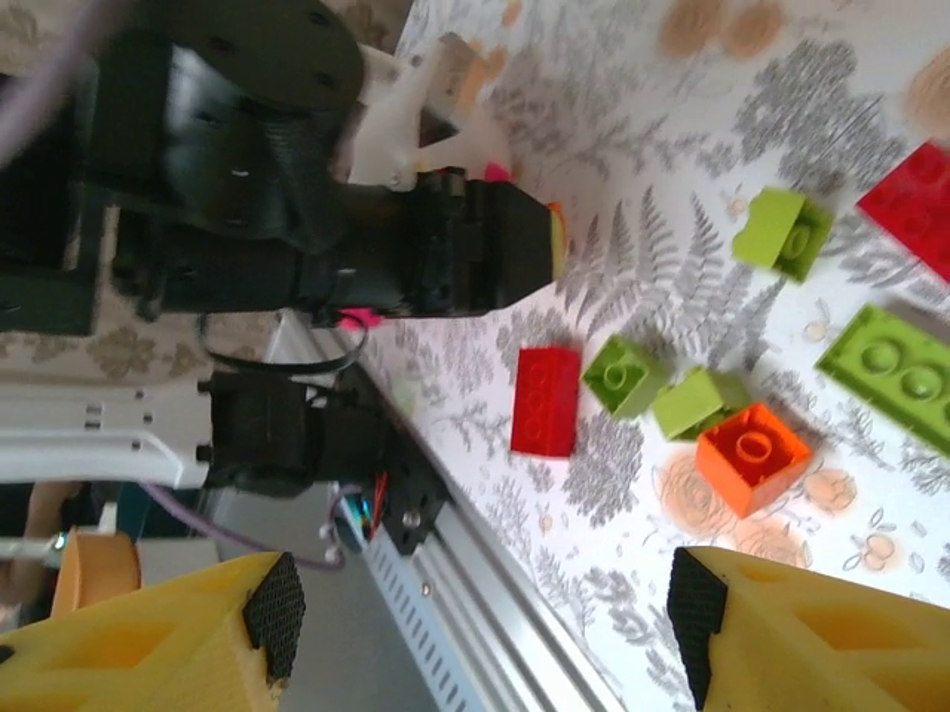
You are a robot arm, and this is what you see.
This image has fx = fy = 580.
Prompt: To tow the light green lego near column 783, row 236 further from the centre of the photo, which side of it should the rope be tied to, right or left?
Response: Right

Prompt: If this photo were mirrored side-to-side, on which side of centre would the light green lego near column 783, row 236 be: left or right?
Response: Left

